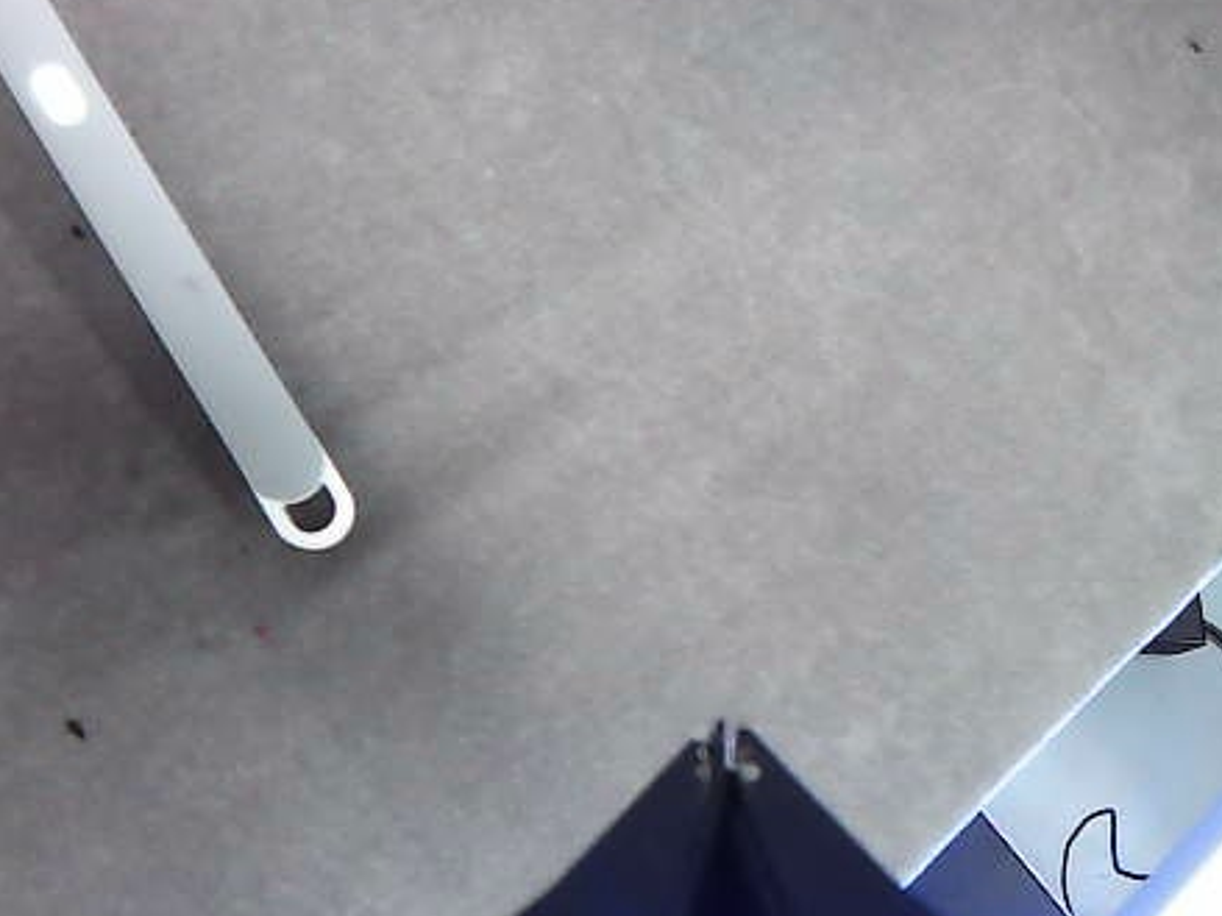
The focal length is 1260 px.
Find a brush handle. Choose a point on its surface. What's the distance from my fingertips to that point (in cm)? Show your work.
Where the fingertips would meet: at (724, 772), depth: about 13.3 cm
Brush handle: at (143, 257), depth: about 29.8 cm
Forward = object depth - fingertip depth = 29.8 - 13.3 = 16.5 cm
Right of the fingertips: about -13.7 cm
Down from the fingertips: about -8.8 cm
Distance = sqrt(forward^2 + right^2 + down^2) = sqrt(16.5^2 + (-13.7)^2 + (-8.8)^2) = 23.2 cm
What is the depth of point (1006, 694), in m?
0.340
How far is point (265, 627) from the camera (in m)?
0.296
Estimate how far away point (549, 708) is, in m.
0.307
